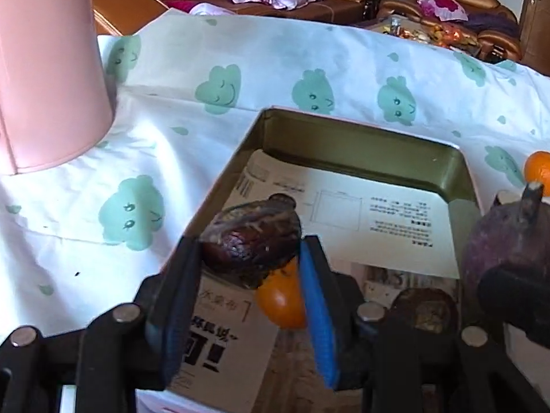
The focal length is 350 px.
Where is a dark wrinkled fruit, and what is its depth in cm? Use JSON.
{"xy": [251, 240], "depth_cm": 11.0}
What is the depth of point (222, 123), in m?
0.31
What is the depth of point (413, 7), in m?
2.95
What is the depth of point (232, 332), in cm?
15.1
